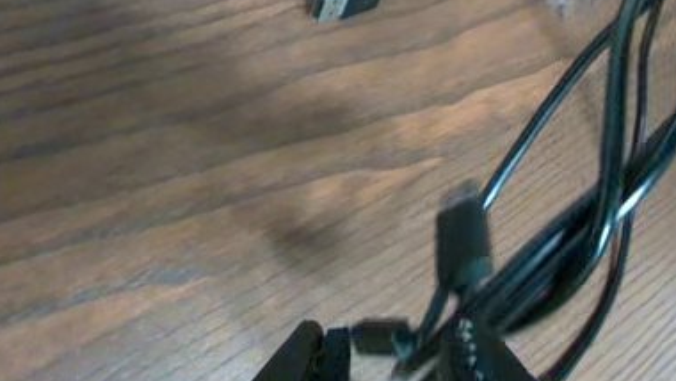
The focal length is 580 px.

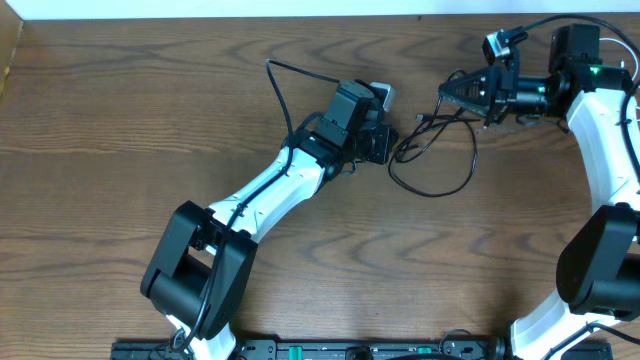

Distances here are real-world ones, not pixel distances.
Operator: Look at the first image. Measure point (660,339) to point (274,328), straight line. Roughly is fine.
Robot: 19 cm.
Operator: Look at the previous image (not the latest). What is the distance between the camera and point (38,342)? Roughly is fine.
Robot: 18 cm.
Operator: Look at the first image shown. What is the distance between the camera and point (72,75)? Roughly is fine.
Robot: 19 cm.
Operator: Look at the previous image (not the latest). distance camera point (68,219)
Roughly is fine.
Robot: 19 cm.
